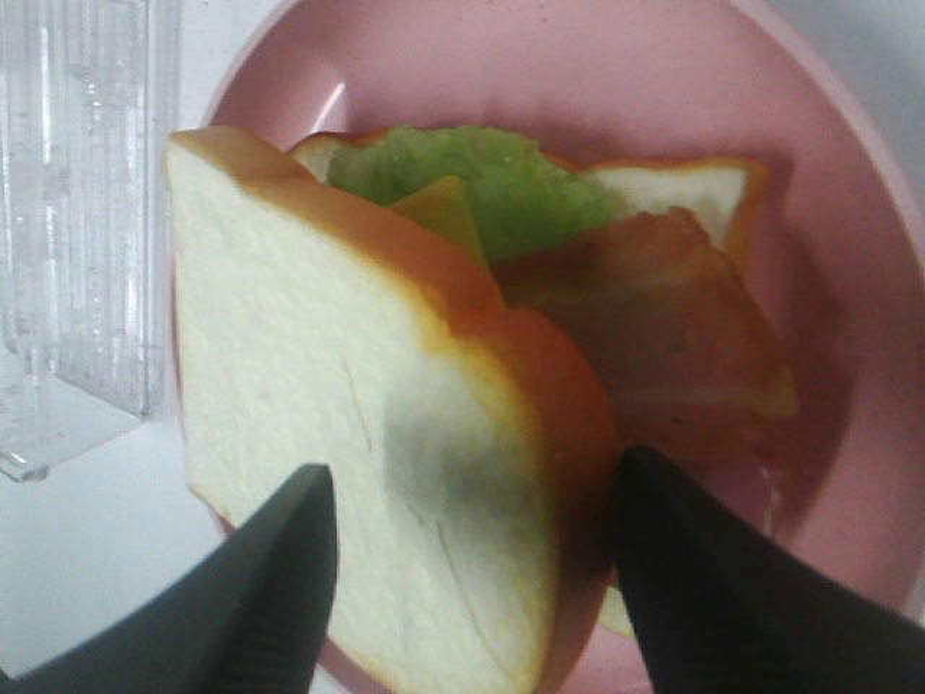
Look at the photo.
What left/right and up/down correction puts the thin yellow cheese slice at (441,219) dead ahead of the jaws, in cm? left 0.4 centimetres, up 3.9 centimetres
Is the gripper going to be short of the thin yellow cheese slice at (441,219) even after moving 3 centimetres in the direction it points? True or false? true
